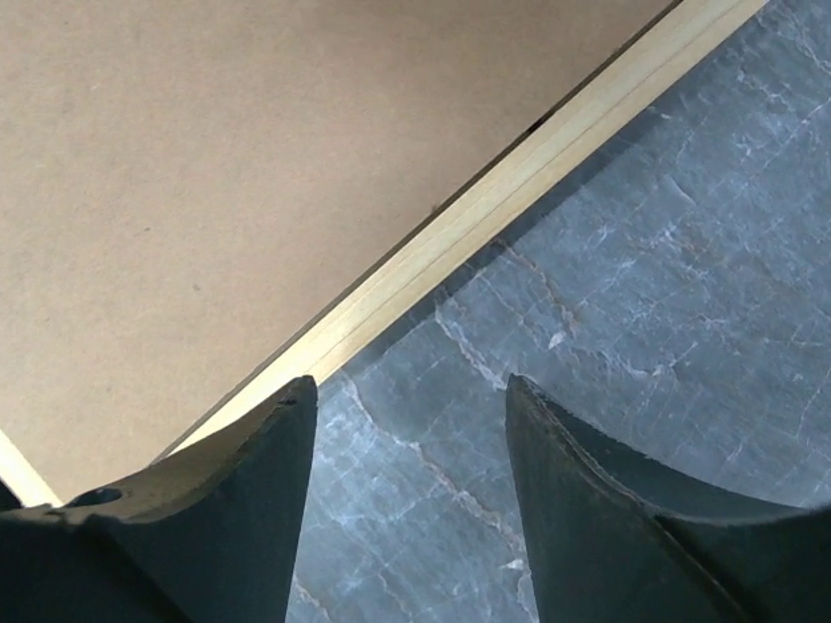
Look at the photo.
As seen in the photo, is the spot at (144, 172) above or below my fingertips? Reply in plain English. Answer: In the photo, the spot at (144, 172) is above the fingertips.
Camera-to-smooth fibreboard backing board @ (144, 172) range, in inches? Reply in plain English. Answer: The smooth fibreboard backing board has a depth from the camera of 7.0 inches.
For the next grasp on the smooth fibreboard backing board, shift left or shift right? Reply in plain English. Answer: In this image, the smooth fibreboard backing board sits on the gripper's left.
